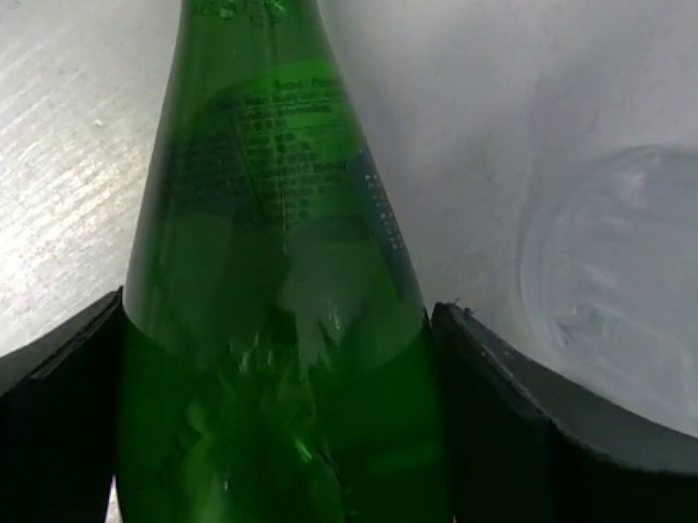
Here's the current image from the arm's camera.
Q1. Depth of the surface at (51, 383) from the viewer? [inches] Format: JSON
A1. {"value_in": 3.6}

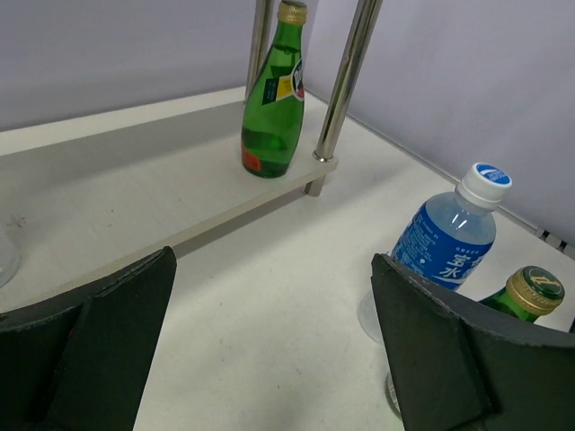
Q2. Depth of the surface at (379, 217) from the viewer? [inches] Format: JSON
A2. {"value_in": 20.4}

